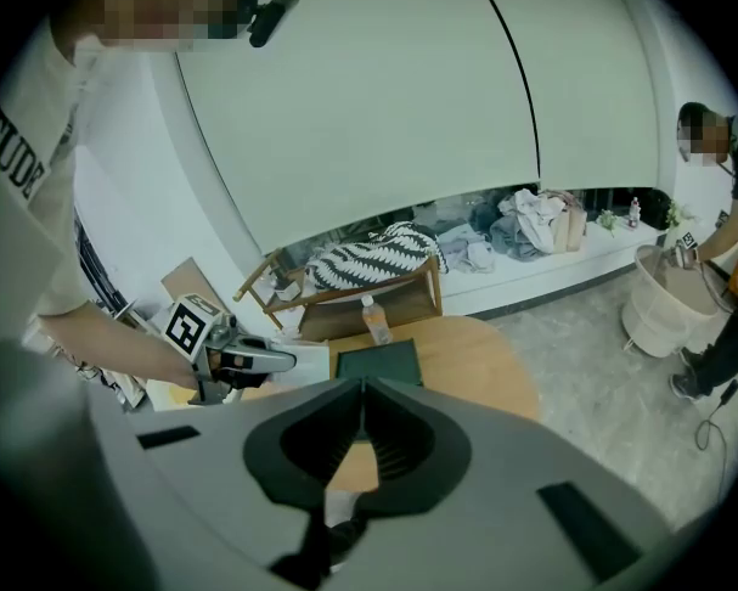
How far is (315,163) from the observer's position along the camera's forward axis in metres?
0.764

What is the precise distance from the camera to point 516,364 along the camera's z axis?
0.424 m

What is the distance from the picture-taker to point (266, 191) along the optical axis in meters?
0.849

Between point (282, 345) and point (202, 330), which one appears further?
point (282, 345)

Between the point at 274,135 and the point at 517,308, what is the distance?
169.8cm

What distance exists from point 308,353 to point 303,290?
0.476 meters

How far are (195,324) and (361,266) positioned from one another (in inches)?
16.48

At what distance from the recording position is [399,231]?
0.567 meters

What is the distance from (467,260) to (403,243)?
21.34 inches

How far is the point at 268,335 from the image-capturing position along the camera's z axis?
1.294 m

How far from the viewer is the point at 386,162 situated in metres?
0.752

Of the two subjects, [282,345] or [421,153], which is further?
[421,153]

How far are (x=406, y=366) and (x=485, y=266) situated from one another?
0.688 metres

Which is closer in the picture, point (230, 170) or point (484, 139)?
point (484, 139)

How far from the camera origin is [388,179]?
80.1 cm

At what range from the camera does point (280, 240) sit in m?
1.031

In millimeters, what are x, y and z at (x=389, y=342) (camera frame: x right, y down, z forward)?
(68, 154, 594)

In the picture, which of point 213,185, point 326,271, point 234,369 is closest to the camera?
point 234,369

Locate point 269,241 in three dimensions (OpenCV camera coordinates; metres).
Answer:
(-0.627, -0.339, 1.040)

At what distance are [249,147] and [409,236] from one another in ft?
3.188

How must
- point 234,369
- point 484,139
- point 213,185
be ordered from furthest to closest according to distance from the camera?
point 213,185 → point 484,139 → point 234,369

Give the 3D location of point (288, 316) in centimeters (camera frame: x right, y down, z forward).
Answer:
(-52.8, 14.2, 114.6)

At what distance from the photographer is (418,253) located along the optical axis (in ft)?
1.743
